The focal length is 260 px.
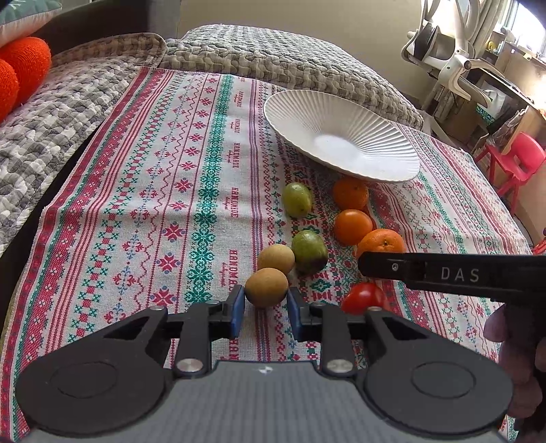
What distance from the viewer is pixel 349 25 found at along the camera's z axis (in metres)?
1.34

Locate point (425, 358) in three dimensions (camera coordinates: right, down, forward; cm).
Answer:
(4.5, 3.5, 5.5)

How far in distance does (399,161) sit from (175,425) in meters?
0.34

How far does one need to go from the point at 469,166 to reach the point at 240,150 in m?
0.57

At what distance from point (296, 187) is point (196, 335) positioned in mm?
170

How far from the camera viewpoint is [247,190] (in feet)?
0.78

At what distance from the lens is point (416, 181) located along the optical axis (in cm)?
32.2

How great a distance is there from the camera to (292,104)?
0.32 m

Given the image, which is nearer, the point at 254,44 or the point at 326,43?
the point at 254,44

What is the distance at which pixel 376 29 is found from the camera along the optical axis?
133.7 cm

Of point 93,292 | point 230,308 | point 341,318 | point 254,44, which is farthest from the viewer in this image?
point 254,44

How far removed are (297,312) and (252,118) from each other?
29.4cm

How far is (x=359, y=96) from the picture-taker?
1.449 feet

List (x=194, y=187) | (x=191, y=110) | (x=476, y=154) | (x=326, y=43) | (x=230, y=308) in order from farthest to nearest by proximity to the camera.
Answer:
1. (x=476, y=154)
2. (x=326, y=43)
3. (x=191, y=110)
4. (x=194, y=187)
5. (x=230, y=308)

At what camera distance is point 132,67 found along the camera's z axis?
0.33 meters

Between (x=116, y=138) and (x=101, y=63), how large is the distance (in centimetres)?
22.7

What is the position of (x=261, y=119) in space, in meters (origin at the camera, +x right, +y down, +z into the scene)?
(-0.004, -0.159, 0.330)

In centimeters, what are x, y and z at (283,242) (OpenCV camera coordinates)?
(1.6, 0.8, 21.4)

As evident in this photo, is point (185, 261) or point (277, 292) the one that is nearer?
point (277, 292)

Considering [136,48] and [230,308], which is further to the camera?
[136,48]

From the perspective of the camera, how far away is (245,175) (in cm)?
25.0

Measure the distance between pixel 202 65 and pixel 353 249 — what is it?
0.40 meters

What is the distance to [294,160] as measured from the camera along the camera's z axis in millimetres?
287
